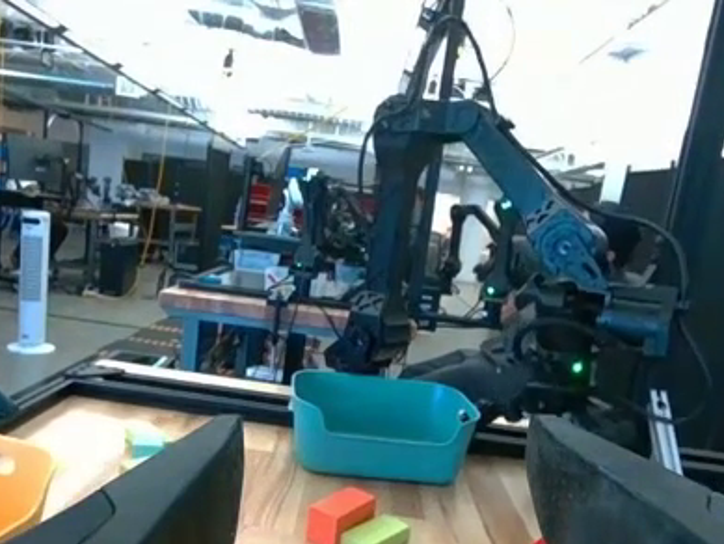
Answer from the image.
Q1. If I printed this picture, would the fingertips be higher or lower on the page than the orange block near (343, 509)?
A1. The fingertips are higher in the picture.

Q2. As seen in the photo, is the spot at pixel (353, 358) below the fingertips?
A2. No.

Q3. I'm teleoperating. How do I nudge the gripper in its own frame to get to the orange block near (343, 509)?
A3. The move is 6 mm left, 252 mm down and 334 mm forward.

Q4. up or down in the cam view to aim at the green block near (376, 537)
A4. Camera frame says down.

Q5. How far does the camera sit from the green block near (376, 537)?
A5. Estimated at 499 mm.

